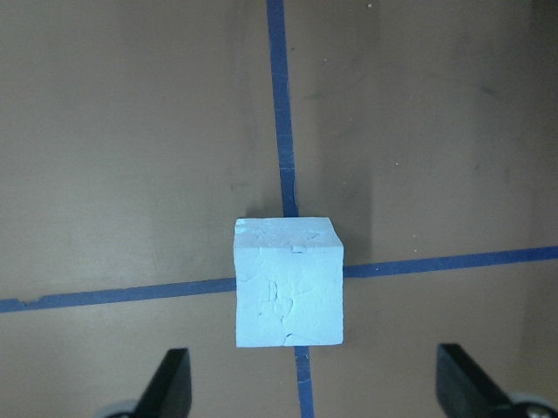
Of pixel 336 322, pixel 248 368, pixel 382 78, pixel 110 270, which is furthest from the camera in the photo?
pixel 248 368

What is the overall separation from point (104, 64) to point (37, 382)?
230mm

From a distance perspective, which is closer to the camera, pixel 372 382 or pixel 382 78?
pixel 382 78

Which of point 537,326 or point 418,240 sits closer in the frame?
point 418,240

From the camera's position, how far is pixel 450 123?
25.7cm

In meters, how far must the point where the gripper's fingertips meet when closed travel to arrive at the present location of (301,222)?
0.108

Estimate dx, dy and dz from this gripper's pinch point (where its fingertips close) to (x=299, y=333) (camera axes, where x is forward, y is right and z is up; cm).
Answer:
(6.7, -0.1, -1.2)

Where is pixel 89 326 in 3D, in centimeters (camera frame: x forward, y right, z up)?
(28.2, -13.4, -8.2)

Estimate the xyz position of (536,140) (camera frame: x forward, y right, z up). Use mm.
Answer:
(263, 166, 45)

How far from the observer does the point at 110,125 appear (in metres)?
0.249

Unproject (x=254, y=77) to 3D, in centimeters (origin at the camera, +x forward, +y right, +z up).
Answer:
(24.5, -1.6, 8.0)

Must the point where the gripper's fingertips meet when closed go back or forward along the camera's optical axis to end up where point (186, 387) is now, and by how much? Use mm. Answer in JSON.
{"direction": "back", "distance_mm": 21}

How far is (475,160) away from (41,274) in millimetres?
298

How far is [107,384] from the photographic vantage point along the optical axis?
0.295 metres

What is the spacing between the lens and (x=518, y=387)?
0.311 meters

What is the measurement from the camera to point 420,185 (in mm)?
267

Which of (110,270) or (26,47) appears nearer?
(26,47)

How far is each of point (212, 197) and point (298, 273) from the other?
0.270 ft

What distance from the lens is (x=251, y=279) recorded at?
8.55 inches

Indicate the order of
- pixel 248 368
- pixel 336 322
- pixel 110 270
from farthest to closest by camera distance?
1. pixel 248 368
2. pixel 110 270
3. pixel 336 322

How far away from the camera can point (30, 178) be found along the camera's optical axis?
0.255m

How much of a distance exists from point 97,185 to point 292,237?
13.1 centimetres

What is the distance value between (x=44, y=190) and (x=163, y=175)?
3.01 inches

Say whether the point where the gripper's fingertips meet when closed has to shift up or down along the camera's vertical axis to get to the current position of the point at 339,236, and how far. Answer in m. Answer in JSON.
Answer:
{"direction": "up", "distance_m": 0.039}

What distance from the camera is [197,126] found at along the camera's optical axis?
251 mm

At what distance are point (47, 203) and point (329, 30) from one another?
0.207m

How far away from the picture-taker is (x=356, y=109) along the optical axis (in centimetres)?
25.3
